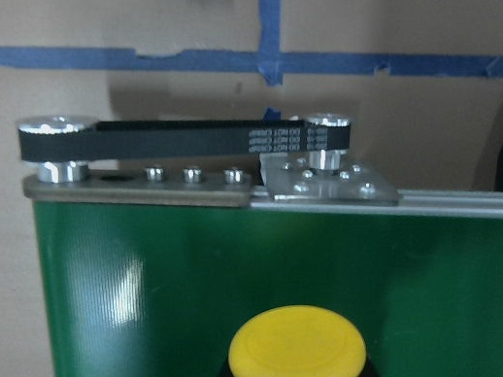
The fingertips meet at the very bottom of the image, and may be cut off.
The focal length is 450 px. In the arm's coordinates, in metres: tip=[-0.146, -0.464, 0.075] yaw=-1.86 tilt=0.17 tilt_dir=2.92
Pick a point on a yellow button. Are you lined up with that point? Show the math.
Yellow button: at (295, 350)
Going straight down, the gripper lands at: (279, 261)
Error right in the image ≈ -0.002 m
Error up in the image ≈ 0.027 m (measured parallel to the ground, though from here the point appears below the landing spot)
Image right, in the arm's axes = (cos(yaw), sin(yaw)) = (cos(-1.86), sin(-1.86)) = (-0.285, -0.958)
Image up, in the arm's axes = (-sin(yaw), cos(yaw)) = (0.958, -0.285)
Move = error right × image right + error up × image up = -0.002 × (-0.285, -0.958) + 0.027 × (0.958, -0.285) = (0.026, -0.006) m
Target = tip + move = (-0.146, -0.464) + (0.026, -0.006) = (-0.120, -0.470) m
Length of the move = √(0.026² + (-0.006)²) = 0.027 m
Lined up (within 0.02 m)? 0.027 ≥ 0.02, so no
